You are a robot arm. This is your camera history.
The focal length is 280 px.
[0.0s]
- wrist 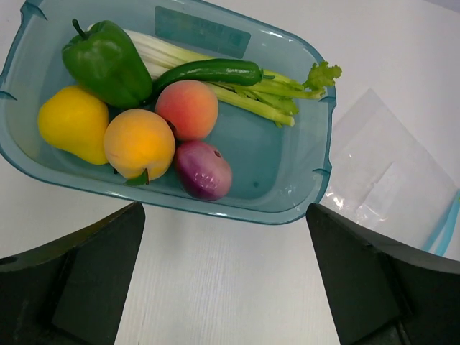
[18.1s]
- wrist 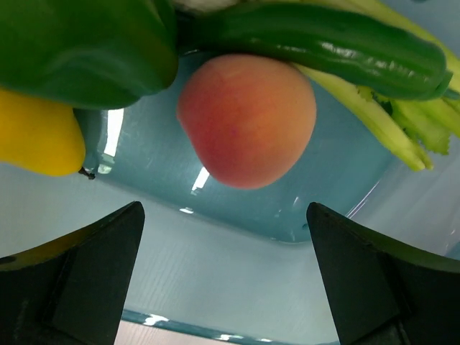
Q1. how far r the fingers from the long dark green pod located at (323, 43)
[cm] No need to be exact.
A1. The Euclidean distance from the gripper fingertips to the long dark green pod located at (323, 43) is 10 cm.

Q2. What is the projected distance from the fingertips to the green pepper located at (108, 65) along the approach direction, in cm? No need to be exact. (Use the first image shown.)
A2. The forward distance from the fingertips along the approach axis to the green pepper located at (108, 65) is 18 cm.

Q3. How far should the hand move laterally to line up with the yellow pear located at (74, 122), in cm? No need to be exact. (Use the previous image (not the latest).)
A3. The lateral offset of the yellow pear located at (74, 122) from the gripper fingertips is 16 cm to the left.

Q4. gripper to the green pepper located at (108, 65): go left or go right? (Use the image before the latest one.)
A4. In the photo, the green pepper located at (108, 65) is found to the left of the gripper.

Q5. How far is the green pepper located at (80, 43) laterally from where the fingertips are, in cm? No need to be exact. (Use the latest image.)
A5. The sideways correction needed to align the end effector with the green pepper located at (80, 43) is 5 cm to the left.

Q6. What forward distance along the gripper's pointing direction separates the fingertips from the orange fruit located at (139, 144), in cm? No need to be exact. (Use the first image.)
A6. The remaining forward travel before the fingers are even with the orange fruit located at (139, 144) is 13 cm.

